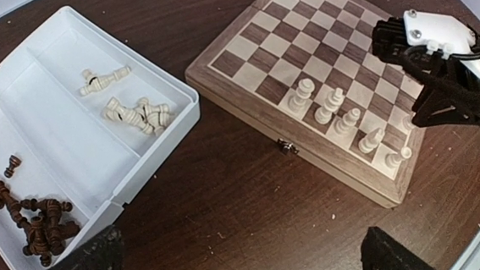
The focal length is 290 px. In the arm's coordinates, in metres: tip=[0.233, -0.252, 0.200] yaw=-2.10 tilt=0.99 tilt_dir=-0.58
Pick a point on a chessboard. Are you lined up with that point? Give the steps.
Chessboard: at (306, 29)
Where the gripper would land, going straight down: (228, 254)
Error right in the image ≈ 0.097 m
Error up in the image ≈ 0.276 m
Image right, in the arm's axes = (cos(yaw), sin(yaw)) = (cos(-2.10), sin(-2.10)) = (-0.505, -0.863)
Image up, in the arm's axes = (-sin(yaw), cos(yaw)) = (0.863, -0.505)
Move = error right · image right + error up · image up = 0.097 · (-0.505, -0.863) + 0.276 · (0.863, -0.505) = (0.189, -0.223) m
Goal = tip + move = (0.233, -0.252) + (0.189, -0.223) = (0.422, -0.475) m
Distance to move = √(0.189² + (-0.223)²) = 0.292 m
Lined up (within 0.02 m)? 0.292 ≥ 0.02, so no
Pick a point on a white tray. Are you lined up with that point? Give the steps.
White tray: at (28, 112)
Where the gripper would land, going straight down: (228, 254)
Error right in the image ≈ -0.273 m
Error up in the image ≈ 0.142 m
Image right, in the arm's axes = (cos(yaw), sin(yaw)) = (cos(-2.10), sin(-2.10)) = (-0.505, -0.863)
Image up, in the arm's axes = (-sin(yaw), cos(yaw)) = (0.863, -0.505)
Move = error right · image right + error up · image up = -0.273 · (-0.505, -0.863) + 0.142 · (0.863, -0.505) = (0.260, 0.164) m
Goal = tip + move = (0.233, -0.252) + (0.260, 0.164) = (0.493, -0.088) m
Distance to move = √(0.260² + 0.164²) = 0.307 m
Lined up (within 0.02 m)? 0.307 ≥ 0.02, so no
